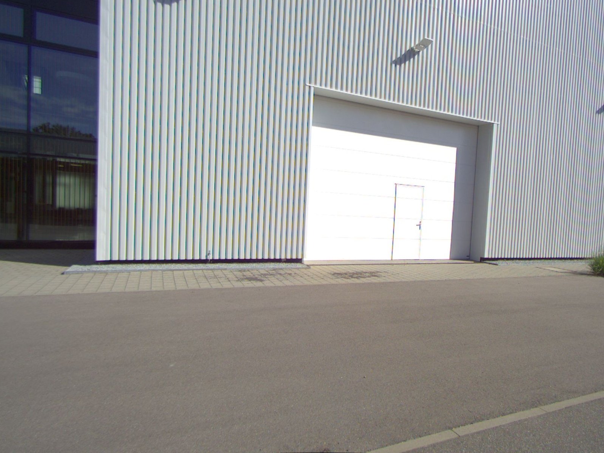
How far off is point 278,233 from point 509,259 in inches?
310

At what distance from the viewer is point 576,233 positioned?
45.0 feet

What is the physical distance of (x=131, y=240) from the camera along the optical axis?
26.8ft

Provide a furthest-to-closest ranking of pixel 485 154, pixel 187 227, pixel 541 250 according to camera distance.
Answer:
1. pixel 541 250
2. pixel 485 154
3. pixel 187 227

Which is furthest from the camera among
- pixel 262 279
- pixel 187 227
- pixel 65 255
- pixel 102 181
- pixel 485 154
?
pixel 485 154

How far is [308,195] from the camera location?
33.9ft

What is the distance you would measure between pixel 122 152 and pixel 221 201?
2.24 meters

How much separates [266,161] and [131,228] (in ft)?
10.9

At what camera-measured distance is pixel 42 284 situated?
6.21 m

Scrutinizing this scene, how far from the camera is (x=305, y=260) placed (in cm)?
1022

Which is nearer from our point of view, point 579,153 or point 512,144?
point 512,144

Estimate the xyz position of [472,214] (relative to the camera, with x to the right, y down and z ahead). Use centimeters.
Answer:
(580, -40, 1231)

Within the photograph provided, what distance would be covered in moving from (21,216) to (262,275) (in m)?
9.88

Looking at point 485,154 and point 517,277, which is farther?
point 485,154

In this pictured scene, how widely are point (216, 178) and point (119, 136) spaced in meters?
2.11

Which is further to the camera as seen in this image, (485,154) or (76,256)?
(485,154)

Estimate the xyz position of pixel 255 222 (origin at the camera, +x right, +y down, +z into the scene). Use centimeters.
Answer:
(-113, -8, 913)

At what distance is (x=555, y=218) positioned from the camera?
13201 mm

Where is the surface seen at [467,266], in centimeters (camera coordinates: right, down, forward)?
(464, 109, 1019)

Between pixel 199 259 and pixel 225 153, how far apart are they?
8.08 feet

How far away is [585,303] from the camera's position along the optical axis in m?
6.72

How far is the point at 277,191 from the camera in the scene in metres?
9.28

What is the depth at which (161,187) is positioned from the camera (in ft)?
27.3
